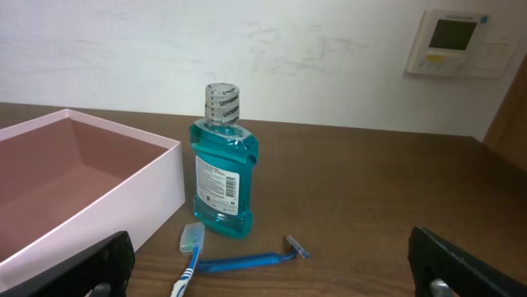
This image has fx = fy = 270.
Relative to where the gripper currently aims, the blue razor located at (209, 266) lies 0.053 m to the left and 0.151 m down.
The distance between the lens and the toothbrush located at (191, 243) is 0.294 m.
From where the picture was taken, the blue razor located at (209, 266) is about 0.269 m away.
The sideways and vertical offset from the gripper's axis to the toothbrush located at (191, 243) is 0.078 m to the left and 0.148 m down.
